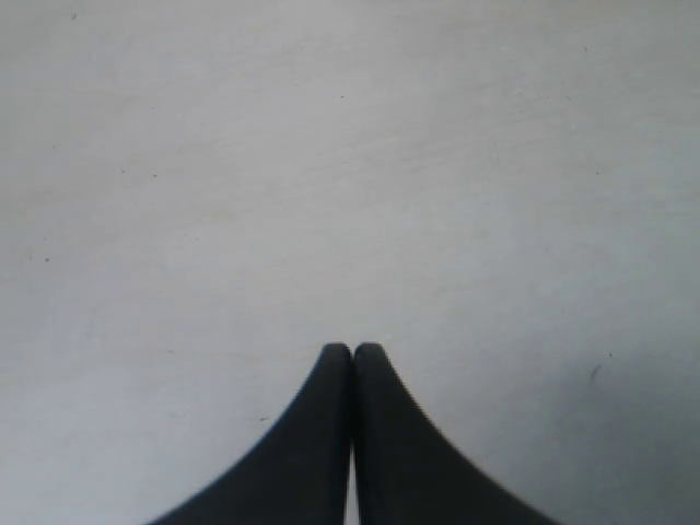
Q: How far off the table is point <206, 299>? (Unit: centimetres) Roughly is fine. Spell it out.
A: Zero centimetres
